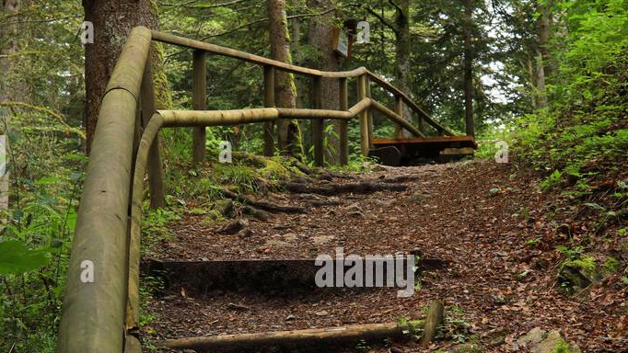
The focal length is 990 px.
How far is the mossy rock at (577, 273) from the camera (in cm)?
650.4
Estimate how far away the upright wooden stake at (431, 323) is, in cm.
584.4
